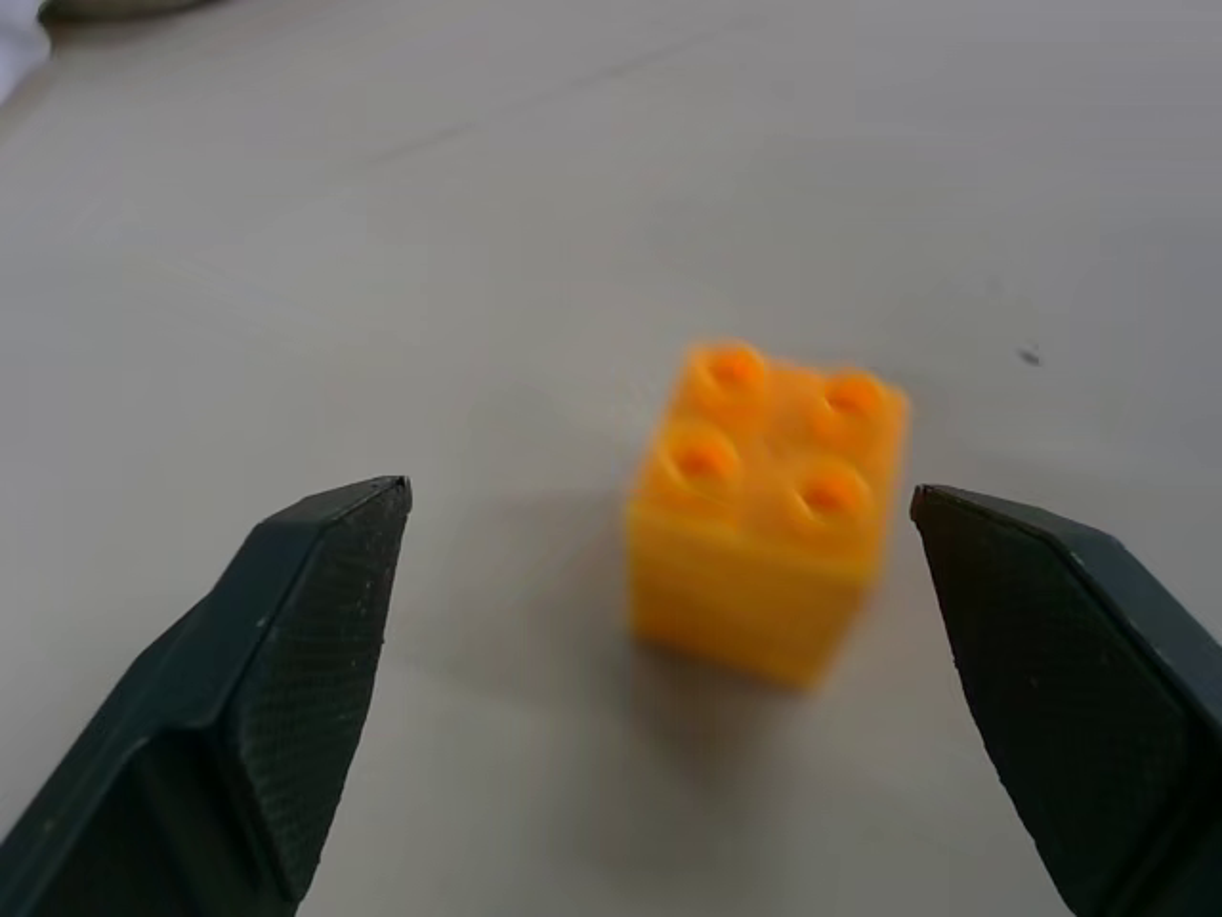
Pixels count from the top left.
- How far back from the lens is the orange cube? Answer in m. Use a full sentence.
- The camera is separated from the orange cube by 0.102 m.
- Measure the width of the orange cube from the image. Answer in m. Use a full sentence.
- The true width of the orange cube is 0.033 m.
